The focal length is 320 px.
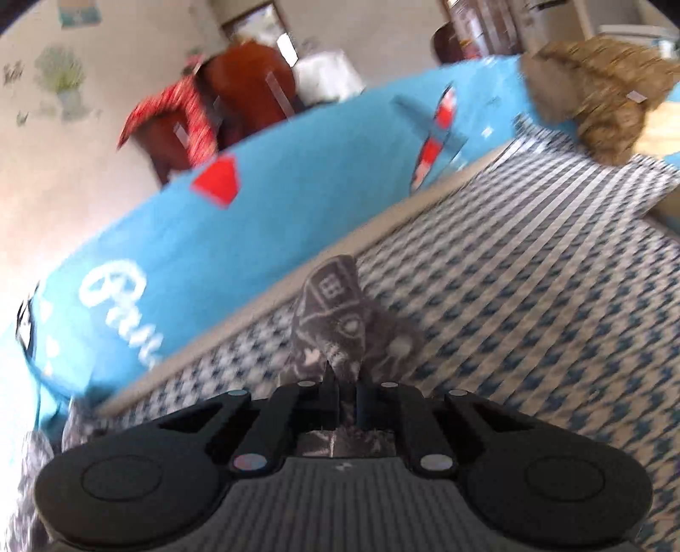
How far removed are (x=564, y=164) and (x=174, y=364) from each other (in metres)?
0.579

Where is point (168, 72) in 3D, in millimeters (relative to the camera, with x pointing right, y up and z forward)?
(-1089, 1378, 1384)

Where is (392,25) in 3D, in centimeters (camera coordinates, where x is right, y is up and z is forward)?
(52.0, 286.9, 244.5)

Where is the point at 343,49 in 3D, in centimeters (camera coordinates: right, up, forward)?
(0.1, 268.4, 272.3)

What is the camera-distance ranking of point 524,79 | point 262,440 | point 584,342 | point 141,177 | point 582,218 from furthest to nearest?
point 141,177, point 524,79, point 582,218, point 584,342, point 262,440

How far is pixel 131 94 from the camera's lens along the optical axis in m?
1.111

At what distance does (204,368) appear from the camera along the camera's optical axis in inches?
11.57

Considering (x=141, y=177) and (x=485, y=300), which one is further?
(x=141, y=177)

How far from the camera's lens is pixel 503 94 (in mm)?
430

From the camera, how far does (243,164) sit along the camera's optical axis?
0.327m

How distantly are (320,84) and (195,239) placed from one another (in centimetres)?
122.8

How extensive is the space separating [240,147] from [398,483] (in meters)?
0.375

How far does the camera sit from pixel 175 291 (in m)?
0.316

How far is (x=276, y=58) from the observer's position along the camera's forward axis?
0.770 m

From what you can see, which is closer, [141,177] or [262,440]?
[262,440]

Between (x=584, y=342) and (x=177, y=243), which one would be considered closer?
(x=584, y=342)

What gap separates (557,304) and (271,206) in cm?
30.3

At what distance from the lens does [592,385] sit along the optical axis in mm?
152

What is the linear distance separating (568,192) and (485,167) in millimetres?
147

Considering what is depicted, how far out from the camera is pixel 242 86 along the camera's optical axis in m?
0.827

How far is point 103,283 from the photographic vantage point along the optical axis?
0.281 m

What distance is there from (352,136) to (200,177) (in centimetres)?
19.3

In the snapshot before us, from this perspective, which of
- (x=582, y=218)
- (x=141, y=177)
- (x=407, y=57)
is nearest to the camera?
(x=582, y=218)
